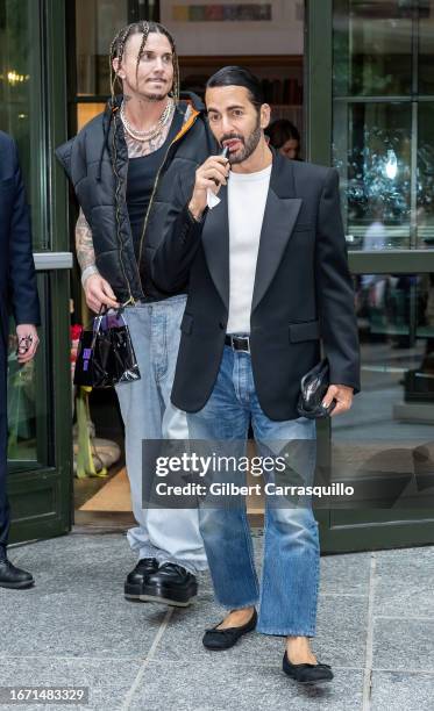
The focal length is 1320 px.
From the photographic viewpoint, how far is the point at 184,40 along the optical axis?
11.6 metres

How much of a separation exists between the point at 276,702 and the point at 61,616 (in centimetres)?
121

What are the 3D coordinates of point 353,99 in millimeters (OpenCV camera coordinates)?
(605, -1140, 5879)

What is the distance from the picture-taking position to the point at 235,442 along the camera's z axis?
4.59 m

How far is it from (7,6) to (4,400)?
1876 millimetres

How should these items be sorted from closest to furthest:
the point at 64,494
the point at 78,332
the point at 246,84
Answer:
the point at 246,84 < the point at 64,494 < the point at 78,332

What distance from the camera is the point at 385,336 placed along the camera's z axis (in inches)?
265

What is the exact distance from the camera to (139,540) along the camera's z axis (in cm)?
530

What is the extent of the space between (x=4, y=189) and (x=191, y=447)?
1.49 meters

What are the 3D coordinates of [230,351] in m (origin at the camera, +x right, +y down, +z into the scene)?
(0.05, -0.01, 4.48)

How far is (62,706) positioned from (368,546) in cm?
222

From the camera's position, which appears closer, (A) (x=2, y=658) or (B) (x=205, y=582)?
(A) (x=2, y=658)

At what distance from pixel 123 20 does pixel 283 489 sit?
17.3 ft

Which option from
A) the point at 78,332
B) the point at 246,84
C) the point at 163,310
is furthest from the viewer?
the point at 78,332

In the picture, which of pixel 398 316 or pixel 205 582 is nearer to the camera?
pixel 205 582

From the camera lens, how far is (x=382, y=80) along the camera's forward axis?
5914mm

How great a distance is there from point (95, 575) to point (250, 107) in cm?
235

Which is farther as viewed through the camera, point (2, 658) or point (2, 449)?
point (2, 449)

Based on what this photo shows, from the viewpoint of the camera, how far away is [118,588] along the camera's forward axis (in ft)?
18.1

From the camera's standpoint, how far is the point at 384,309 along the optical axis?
21.6 feet

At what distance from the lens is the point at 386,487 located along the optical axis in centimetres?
621

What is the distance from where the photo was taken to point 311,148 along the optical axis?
5.79 m

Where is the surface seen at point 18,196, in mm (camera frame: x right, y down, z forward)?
(-825, -658, 5480)
